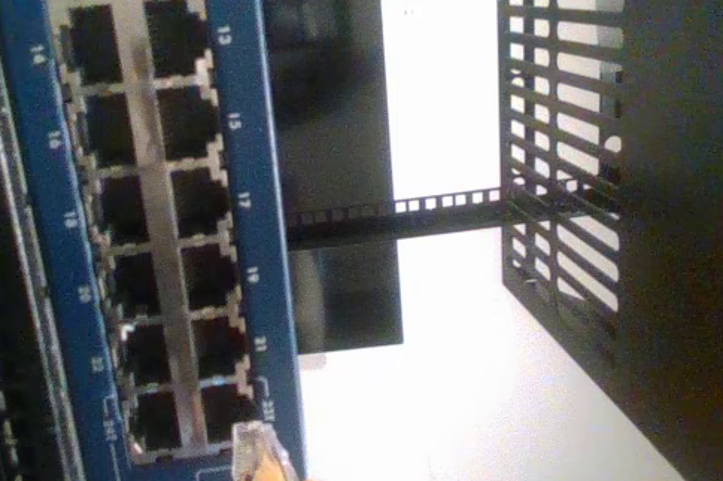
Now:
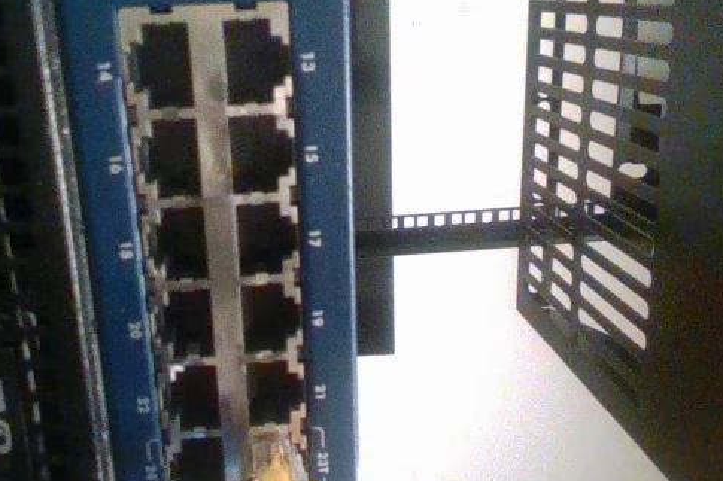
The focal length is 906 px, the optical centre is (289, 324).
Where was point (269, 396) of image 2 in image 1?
[215, 351]
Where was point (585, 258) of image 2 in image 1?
[560, 228]
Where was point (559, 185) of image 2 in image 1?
[537, 160]
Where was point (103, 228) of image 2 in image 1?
[48, 199]
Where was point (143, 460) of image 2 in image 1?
[101, 416]
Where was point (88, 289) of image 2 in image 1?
[38, 257]
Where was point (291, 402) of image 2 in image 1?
[235, 355]
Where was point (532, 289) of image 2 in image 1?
[517, 263]
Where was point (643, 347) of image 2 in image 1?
[615, 310]
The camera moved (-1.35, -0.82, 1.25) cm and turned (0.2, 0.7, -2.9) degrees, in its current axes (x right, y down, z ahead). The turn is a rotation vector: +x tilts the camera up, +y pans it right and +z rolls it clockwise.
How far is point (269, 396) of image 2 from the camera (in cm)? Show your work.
Same point in image 1: (215, 351)
Lens distortion: small
Corrected for the turn = (215, 351) rotated by (-0.2, -0.7, 2.9) degrees = (202, 350)
Parallax in x = 202 - 269 = -67 px
Pixels from centre = 202 - 289 = -87 px
Depth = (focal length * move right - pixels from centre * move ahead) / parallax = (906 * (-1.35) - (-87) * 1.25) / (-67) = (-1223.1 - (-108.75)) / (-67) = -1114.35 / (-67) = 16.6 cm
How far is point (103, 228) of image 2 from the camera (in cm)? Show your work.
Same point in image 1: (48, 199)
Lens distortion: small
Corrected for the turn = (48, 199) rotated by (-0.2, -0.7, 2.9) degrees = (43, 189)
Parallax in x = 43 - 103 = -60 px
Pixels from centre = 43 - 289 = -246 px
Depth = (focal length * move right - pixels from centre * move ahead) / parallax = (906 * (-1.35) - (-246) * 1.25) / (-60) = (-1223.1 - (-307.5)) / (-60) = -915.6 / (-60) = 15.3 cm
